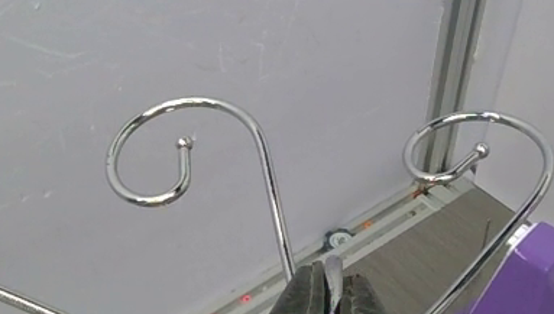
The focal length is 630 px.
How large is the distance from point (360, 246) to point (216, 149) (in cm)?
20.1

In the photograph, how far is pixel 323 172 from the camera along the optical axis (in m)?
0.641

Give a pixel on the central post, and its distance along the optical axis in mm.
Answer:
[333,293], 127 mm

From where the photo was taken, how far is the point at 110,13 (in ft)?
1.365

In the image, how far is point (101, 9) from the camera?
0.412 metres

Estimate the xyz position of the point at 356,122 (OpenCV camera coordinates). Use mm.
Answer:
(82, -34, 633)

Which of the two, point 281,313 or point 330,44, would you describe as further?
point 330,44

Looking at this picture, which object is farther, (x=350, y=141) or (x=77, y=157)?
(x=350, y=141)

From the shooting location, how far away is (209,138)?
0.521 m

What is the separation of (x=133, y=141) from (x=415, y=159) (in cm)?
37.2

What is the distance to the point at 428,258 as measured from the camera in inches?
24.14

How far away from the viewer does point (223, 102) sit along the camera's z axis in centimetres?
51.0

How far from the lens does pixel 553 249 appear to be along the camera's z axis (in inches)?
14.03

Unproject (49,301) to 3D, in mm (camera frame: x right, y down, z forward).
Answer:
(-178, 115, 507)

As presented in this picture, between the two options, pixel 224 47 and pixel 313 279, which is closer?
pixel 313 279

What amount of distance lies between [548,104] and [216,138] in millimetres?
324

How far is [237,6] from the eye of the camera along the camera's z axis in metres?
0.473

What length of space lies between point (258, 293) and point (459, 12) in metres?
0.348
